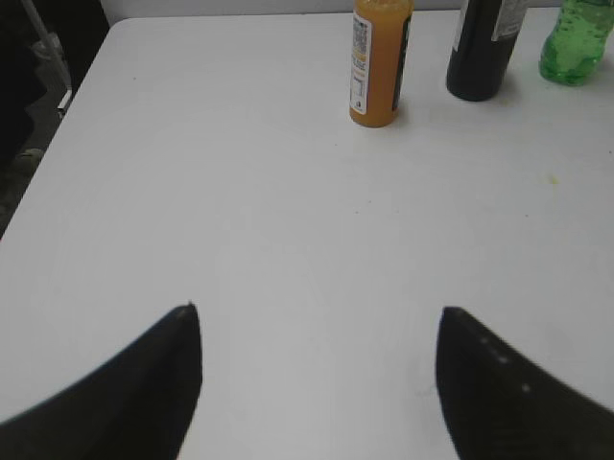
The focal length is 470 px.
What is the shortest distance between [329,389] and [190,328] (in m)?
0.238

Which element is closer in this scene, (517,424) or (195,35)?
(517,424)

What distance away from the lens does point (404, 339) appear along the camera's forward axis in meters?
0.346

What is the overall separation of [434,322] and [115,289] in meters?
0.250

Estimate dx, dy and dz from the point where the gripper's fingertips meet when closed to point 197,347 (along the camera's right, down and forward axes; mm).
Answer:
(-30, -3, -4)

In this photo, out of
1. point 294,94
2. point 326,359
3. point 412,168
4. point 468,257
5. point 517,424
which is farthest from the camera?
point 294,94

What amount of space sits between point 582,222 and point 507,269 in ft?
0.291

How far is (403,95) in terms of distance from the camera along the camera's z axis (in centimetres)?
53.1

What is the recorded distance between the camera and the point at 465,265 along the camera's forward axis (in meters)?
0.385

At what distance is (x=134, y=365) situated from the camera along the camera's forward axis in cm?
8.9

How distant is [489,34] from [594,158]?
15.6cm

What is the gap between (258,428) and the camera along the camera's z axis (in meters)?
0.311

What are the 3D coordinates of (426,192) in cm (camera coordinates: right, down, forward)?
(11.0, -2.1, 43.7)

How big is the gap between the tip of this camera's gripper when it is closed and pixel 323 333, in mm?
237

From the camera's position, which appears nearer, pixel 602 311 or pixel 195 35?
pixel 602 311

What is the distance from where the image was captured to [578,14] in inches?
18.98

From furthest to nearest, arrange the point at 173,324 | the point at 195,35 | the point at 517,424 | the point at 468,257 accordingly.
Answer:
the point at 195,35, the point at 468,257, the point at 173,324, the point at 517,424

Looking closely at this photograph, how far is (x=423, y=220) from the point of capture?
1.362 feet

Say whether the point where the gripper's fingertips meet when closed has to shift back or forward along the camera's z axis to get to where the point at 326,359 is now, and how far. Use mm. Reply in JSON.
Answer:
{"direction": "forward", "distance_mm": 218}

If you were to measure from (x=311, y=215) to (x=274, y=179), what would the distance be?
0.057 meters

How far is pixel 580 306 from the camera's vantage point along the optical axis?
36.0 cm

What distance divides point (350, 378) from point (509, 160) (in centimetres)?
26.9

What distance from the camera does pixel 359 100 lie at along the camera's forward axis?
1.559 feet

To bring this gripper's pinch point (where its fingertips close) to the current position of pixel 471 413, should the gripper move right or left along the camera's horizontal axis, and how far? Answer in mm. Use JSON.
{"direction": "right", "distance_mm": 31}

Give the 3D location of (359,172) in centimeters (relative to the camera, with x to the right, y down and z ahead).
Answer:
(5.1, -4.1, 45.7)

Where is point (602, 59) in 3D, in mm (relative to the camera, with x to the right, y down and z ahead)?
(351, -184, 565)

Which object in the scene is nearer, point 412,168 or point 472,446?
point 472,446
